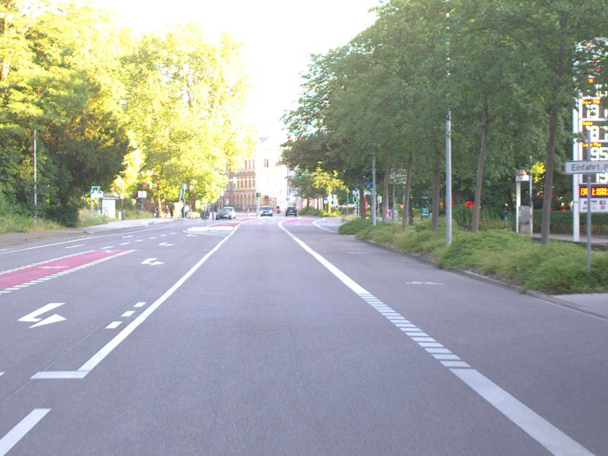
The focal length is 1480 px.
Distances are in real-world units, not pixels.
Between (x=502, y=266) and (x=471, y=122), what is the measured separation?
28.0 ft

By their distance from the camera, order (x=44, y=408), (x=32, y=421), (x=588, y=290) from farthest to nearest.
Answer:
(x=588, y=290)
(x=44, y=408)
(x=32, y=421)

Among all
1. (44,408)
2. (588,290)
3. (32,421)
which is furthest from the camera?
(588,290)

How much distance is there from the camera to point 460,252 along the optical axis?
39.1 metres

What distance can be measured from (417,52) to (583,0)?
19056 millimetres

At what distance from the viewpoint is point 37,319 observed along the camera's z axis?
65.4 ft

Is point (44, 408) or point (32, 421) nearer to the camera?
point (32, 421)

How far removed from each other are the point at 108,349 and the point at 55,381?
2834 millimetres

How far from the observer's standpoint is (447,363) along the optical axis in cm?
1459

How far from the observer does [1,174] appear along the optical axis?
3019 inches

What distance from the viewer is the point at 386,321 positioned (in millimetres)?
19899

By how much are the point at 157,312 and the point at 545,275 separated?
397 inches

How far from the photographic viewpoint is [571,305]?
961 inches

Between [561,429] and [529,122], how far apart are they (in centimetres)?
2928

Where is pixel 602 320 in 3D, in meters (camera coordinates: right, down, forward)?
(4.17, 1.29, 20.84)

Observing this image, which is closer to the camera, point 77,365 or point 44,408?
point 44,408

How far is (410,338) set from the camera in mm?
17415

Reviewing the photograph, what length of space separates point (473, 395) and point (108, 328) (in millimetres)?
7111

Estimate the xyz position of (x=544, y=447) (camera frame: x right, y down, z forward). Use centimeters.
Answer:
(155, 140, 957)

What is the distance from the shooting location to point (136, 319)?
64.5 ft

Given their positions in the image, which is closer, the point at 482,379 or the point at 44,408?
the point at 44,408

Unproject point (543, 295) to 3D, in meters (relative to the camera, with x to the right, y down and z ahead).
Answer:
(4.36, 1.22, 27.06)

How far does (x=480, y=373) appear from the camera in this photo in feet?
45.0
